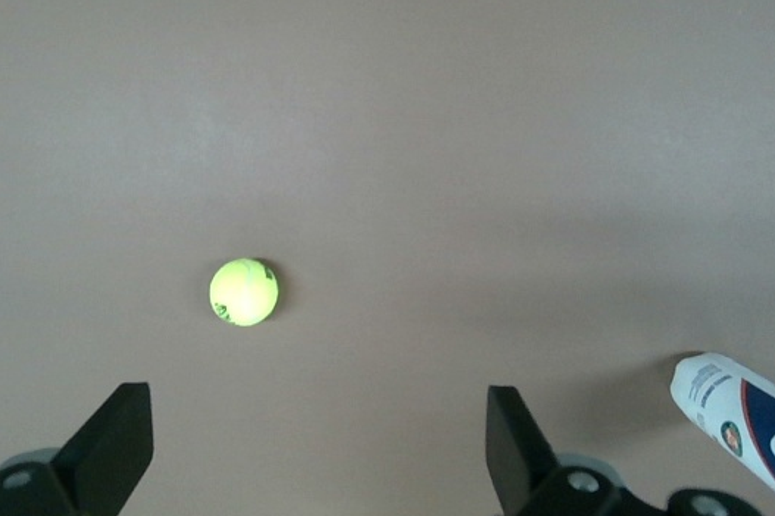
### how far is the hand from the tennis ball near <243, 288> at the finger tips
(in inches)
16.6 inches

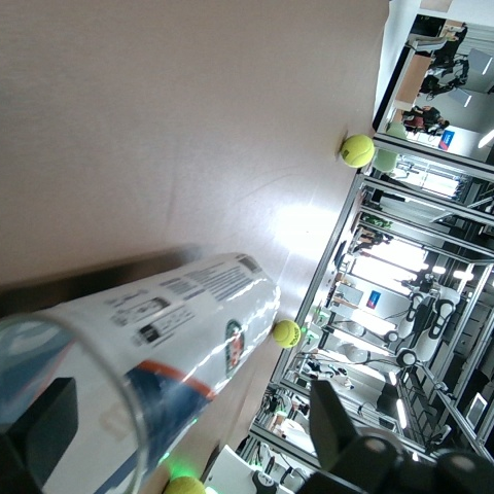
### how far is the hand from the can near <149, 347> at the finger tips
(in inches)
1.4 inches

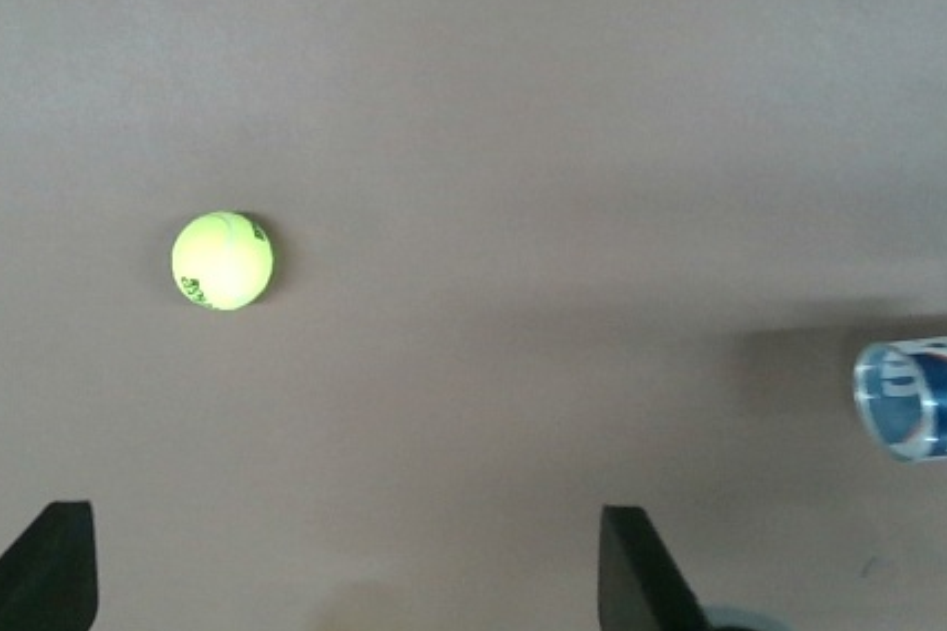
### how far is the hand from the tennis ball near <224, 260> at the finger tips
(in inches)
17.2 inches

